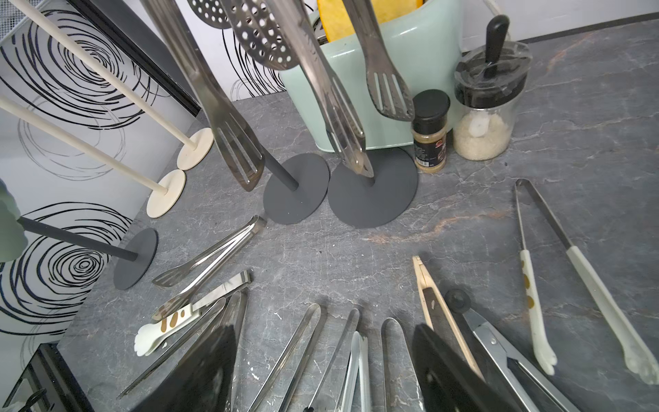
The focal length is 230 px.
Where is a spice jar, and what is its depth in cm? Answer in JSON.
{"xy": [431, 100], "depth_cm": 24.7}
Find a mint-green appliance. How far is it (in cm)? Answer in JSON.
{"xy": [422, 36], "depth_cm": 22.7}
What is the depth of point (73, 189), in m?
0.60
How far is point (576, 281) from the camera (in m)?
0.22
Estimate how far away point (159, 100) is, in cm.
74.2
